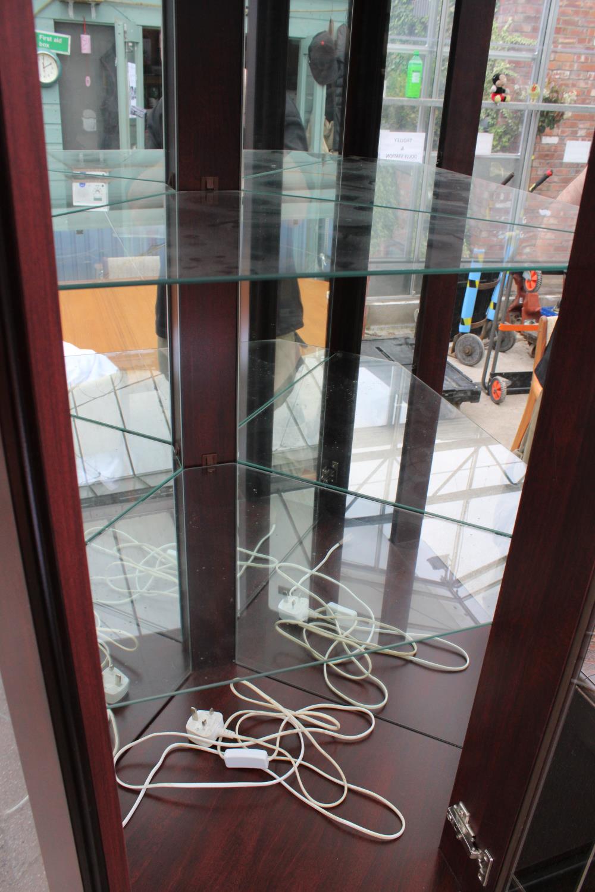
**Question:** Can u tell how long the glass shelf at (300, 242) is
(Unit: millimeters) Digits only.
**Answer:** 482

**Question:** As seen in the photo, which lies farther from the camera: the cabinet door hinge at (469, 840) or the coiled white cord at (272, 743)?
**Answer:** coiled white cord

